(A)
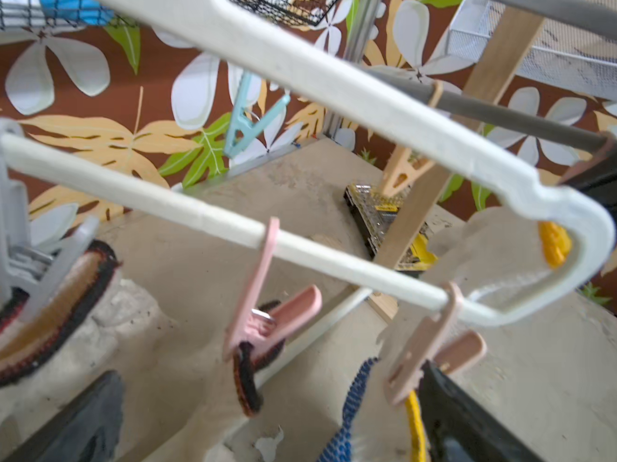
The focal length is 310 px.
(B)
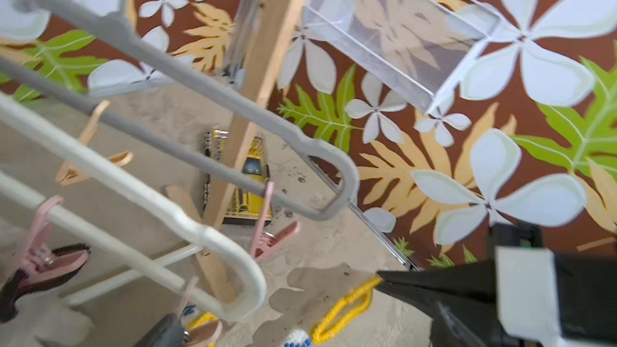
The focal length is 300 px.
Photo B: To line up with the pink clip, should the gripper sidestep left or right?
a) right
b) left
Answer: b) left
